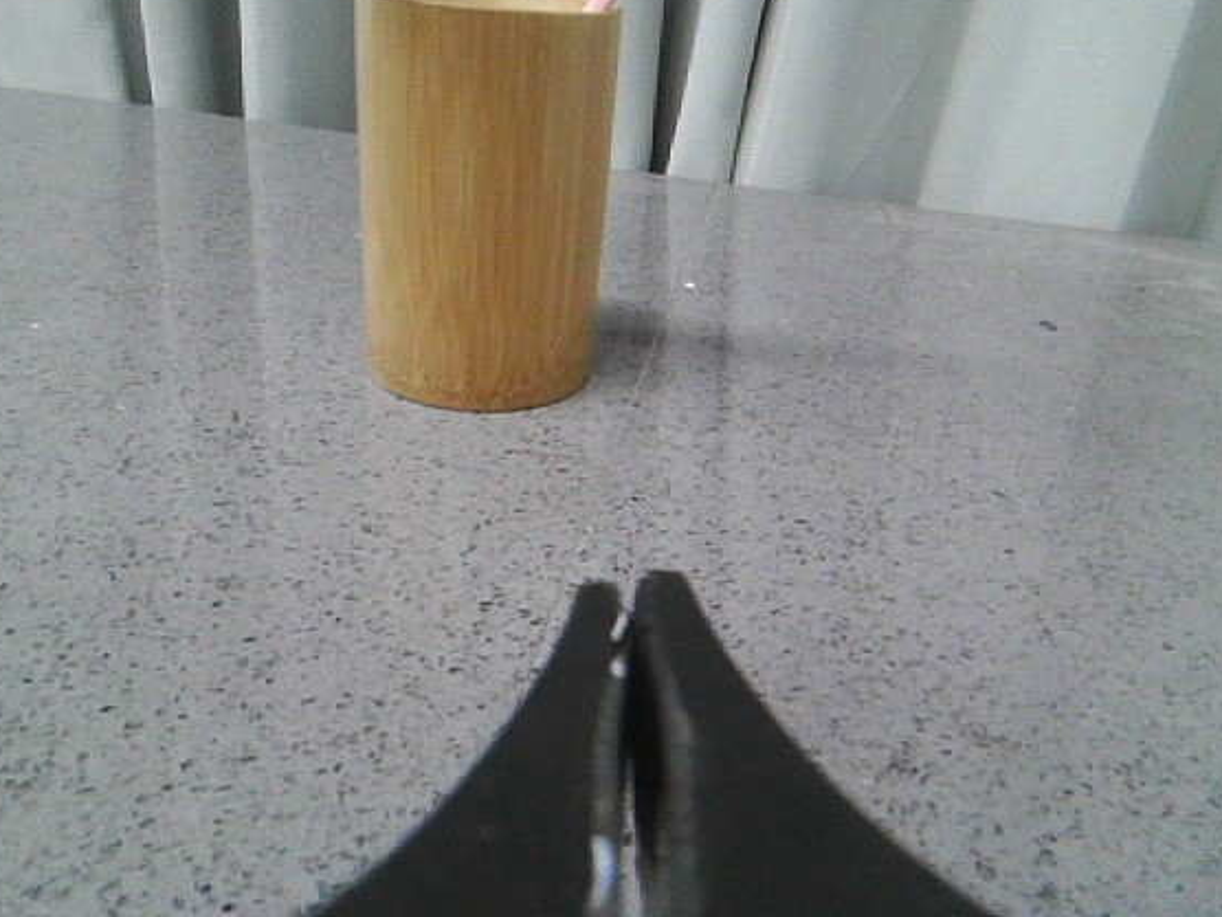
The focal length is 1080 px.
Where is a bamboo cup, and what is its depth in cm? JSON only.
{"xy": [486, 192], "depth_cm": 32.2}
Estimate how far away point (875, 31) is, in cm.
64.7
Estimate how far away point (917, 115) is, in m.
0.680
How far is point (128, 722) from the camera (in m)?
0.217
